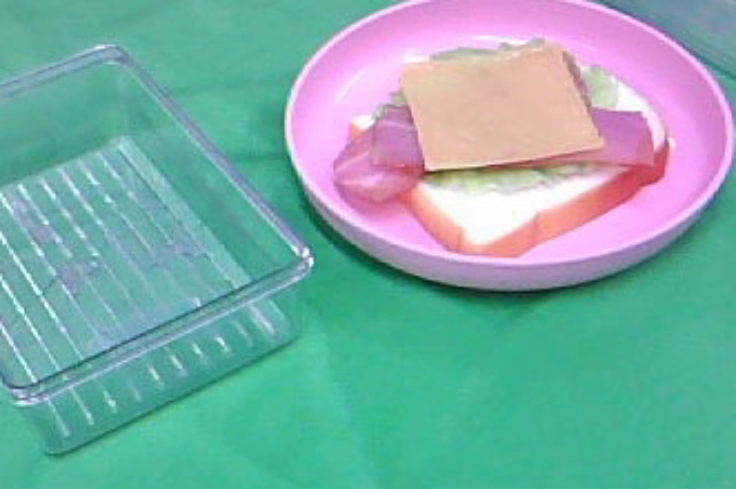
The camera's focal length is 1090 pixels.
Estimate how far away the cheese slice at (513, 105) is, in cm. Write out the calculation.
Actual span ≈ 8.1 cm
Opposite edges: (414, 120), (584, 95)
Apparent span = sqrt((584 - 414)^2 + (120 - 95)^2) = 172 px
Distance = focal length * actual span / apparent span = 1090 * 8.1 / 172 = 51.3 cm
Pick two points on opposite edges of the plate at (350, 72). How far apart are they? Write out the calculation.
Actual span ≈ 20.7 cm
Opposite edges: (285, 140), (734, 140)
Apparent span = 734 - 285 = 449 px
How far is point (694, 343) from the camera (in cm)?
46.7
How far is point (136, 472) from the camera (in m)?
0.44
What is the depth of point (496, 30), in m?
0.60
